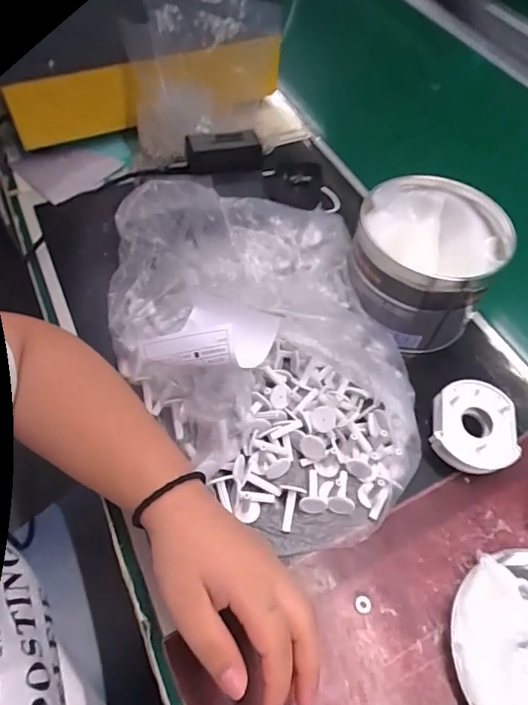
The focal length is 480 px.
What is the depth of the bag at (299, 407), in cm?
40.0
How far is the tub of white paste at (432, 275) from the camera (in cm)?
44.0
